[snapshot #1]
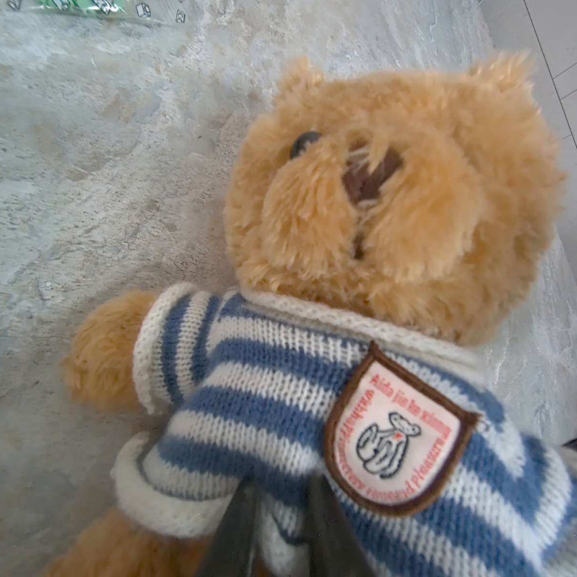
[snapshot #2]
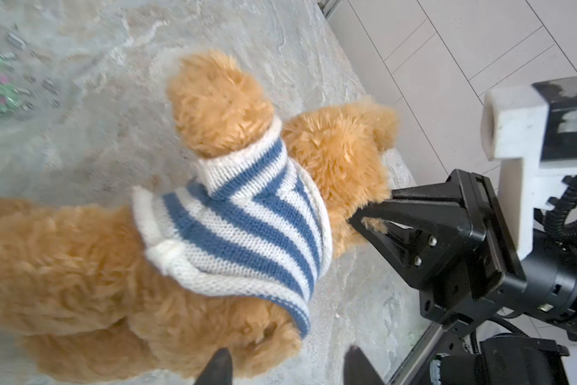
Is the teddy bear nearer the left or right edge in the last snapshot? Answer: left
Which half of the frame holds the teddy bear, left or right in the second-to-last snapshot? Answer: right
